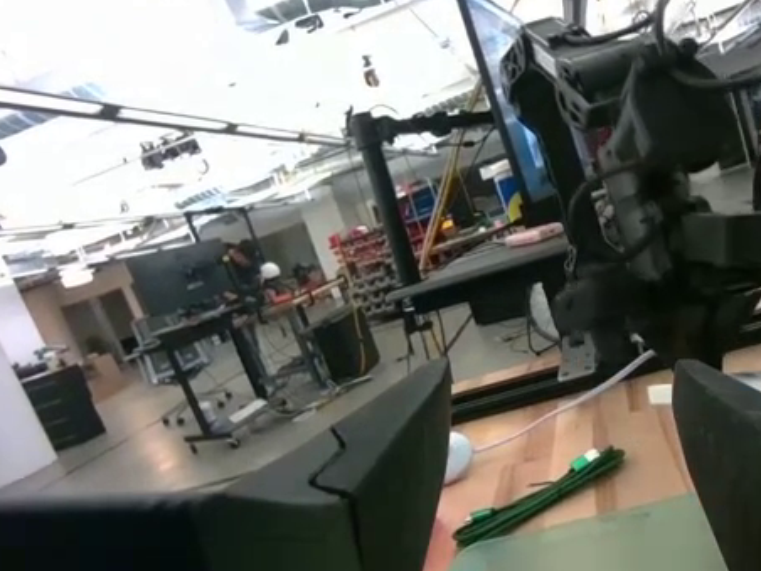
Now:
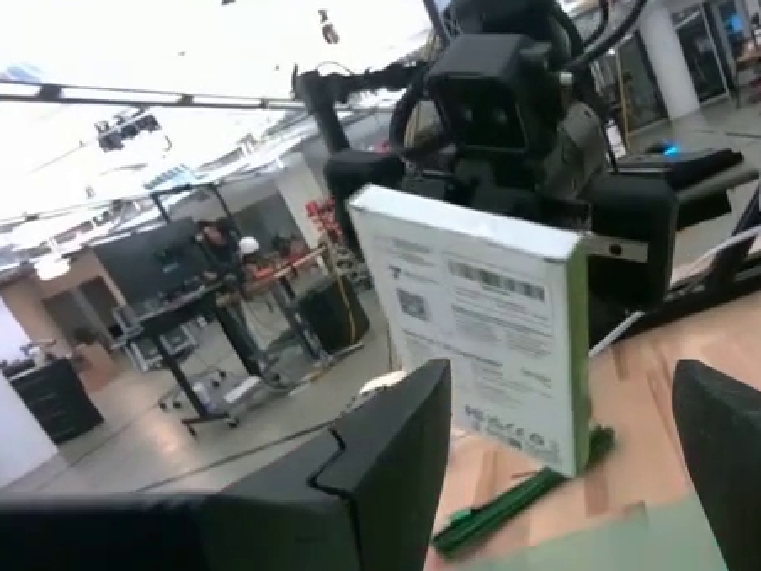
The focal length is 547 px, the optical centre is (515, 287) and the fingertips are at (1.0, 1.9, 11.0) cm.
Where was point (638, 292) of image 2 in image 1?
[651, 323]
